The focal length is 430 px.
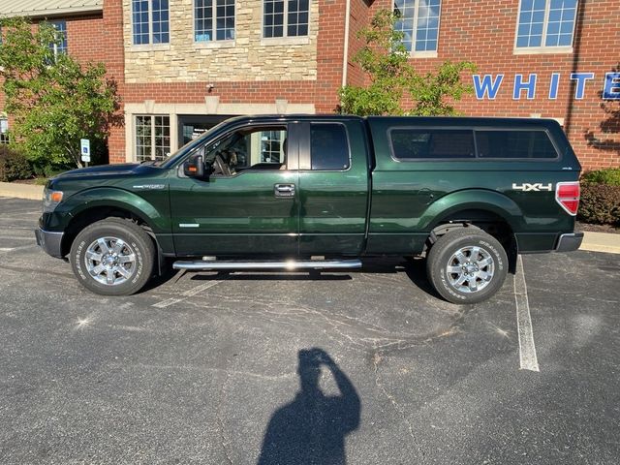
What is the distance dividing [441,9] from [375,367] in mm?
11306

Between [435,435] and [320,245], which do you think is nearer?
[435,435]

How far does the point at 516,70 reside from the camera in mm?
11359

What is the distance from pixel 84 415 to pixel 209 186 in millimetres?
2549

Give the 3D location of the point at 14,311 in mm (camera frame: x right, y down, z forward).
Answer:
(-2995, 799, 4395)

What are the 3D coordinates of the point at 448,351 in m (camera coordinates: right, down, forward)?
(1.19, 1.02, 3.75)

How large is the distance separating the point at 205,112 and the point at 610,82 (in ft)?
35.2

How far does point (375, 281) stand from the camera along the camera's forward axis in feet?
18.5

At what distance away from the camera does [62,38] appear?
14.1m

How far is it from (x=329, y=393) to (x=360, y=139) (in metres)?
2.79

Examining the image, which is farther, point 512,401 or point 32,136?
point 32,136

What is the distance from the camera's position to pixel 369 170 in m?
4.69

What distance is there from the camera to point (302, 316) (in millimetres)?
4414

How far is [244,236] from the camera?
4.78 m

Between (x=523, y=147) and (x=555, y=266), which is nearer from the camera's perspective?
(x=523, y=147)

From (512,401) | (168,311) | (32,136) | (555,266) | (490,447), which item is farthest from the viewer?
(32,136)

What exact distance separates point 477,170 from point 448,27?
8.75 metres

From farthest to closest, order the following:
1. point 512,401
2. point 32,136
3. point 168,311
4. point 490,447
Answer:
1. point 32,136
2. point 168,311
3. point 512,401
4. point 490,447

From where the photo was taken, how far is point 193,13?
12.6 metres

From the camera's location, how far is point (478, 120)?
15.8 ft

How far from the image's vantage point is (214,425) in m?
2.68

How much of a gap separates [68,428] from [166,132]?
40.0ft

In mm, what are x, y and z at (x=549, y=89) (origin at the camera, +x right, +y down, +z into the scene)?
(6177, -3681, 11188)
